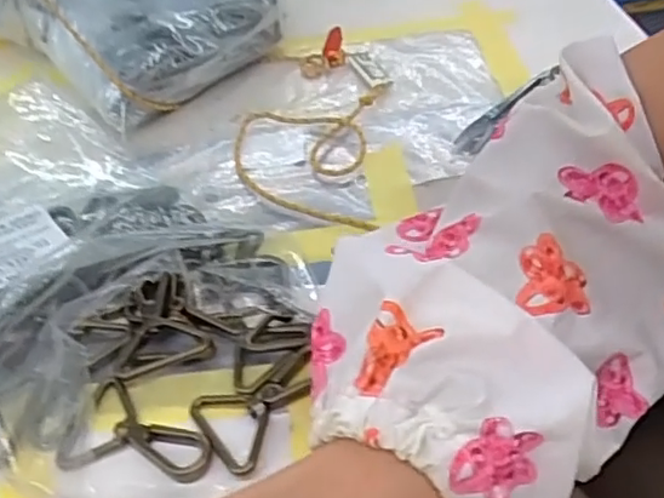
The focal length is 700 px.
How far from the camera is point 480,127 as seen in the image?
42.3 centimetres

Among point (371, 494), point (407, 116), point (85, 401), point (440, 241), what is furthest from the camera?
point (407, 116)

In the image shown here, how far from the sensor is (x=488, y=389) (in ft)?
0.709

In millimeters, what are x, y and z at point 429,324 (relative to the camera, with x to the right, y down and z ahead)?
(32, 24, 232)

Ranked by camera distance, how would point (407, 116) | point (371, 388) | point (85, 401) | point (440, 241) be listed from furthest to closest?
point (407, 116) → point (85, 401) → point (440, 241) → point (371, 388)

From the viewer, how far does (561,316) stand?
23.8 centimetres

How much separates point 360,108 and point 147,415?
243 millimetres

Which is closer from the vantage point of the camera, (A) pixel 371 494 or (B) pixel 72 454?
(A) pixel 371 494

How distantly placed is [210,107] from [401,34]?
17.0 centimetres

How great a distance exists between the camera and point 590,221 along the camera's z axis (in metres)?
0.262

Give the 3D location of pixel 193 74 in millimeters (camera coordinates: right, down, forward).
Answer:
(-96, -121, 480)

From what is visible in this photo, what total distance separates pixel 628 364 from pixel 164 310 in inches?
7.94

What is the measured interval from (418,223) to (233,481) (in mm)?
148

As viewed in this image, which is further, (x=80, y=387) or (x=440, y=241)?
(x=80, y=387)

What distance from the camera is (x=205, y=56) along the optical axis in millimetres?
481

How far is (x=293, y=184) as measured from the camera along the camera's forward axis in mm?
407

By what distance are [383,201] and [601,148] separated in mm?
139

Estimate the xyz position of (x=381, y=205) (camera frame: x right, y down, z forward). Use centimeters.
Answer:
(2.7, -2.4, 38.4)

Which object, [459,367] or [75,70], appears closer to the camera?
[459,367]

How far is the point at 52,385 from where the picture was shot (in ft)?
1.012

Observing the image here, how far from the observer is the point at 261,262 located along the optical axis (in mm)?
347

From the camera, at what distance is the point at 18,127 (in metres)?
0.409

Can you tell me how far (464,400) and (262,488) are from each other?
0.067m
